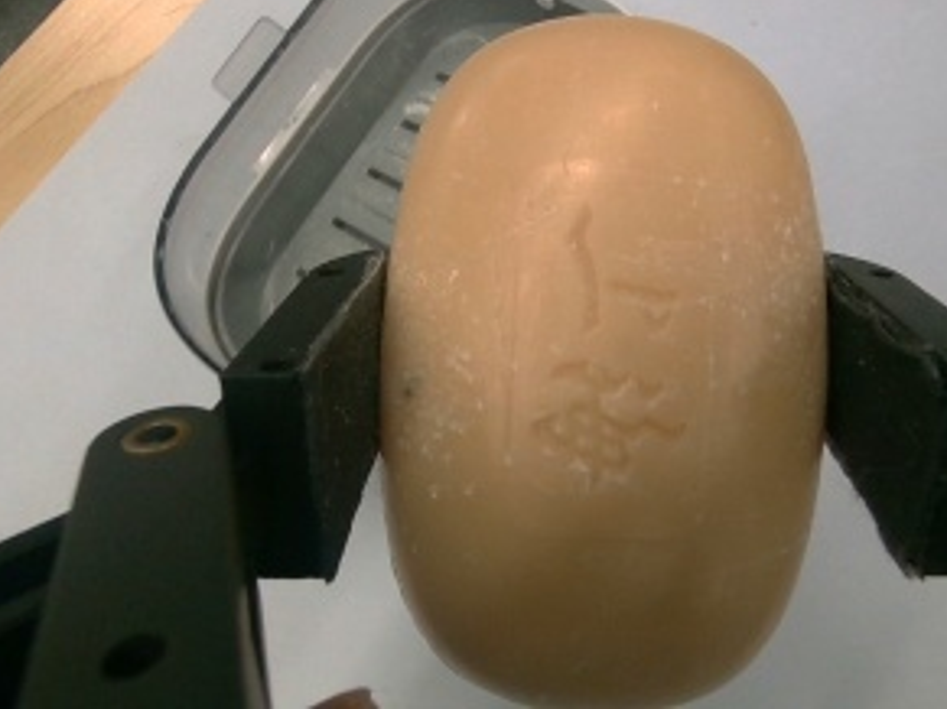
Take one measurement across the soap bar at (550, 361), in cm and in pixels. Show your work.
Actual size ≈ 5.8 cm
Edge pixels: (382, 361), (824, 361)
Size in the image = 824 - 382 = 442 px
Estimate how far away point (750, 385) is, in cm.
8.4
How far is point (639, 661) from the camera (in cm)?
8.4
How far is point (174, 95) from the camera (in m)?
0.23
